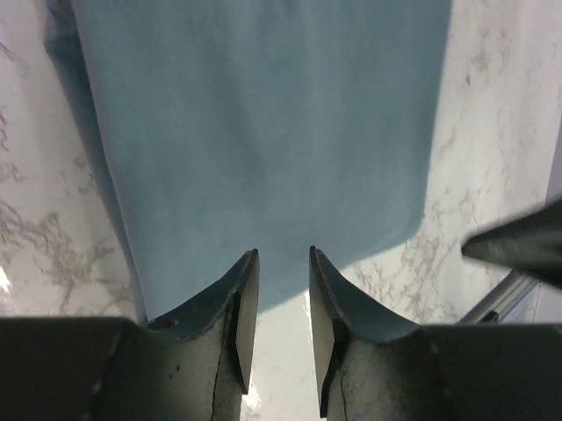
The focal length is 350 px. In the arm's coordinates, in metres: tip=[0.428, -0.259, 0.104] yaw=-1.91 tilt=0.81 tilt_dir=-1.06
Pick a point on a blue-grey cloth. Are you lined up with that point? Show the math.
Blue-grey cloth: at (266, 126)
Spot straight below the gripper: (219, 217)
Error right in the picture ≈ 0.034 m
Error up in the picture ≈ 0.050 m
Picture right, in the arm's axes = (cos(yaw), sin(yaw)) = (cos(-1.91), sin(-1.91)) = (-0.333, -0.943)
Picture up, in the arm's axes = (-sin(yaw), cos(yaw)) = (0.943, -0.333)
Move = error right * picture right + error up * picture up = 0.034 * (-0.333, -0.943) + 0.050 * (0.943, -0.333) = (0.036, -0.049) m
Target = tip + move = (0.428, -0.259) + (0.036, -0.049) = (0.464, -0.308) m
Distance to move = sqrt(0.036^2 + (-0.049)^2) = 0.061 m
Lined up (within 0.02 m)? 0.061 >= 0.02, so no
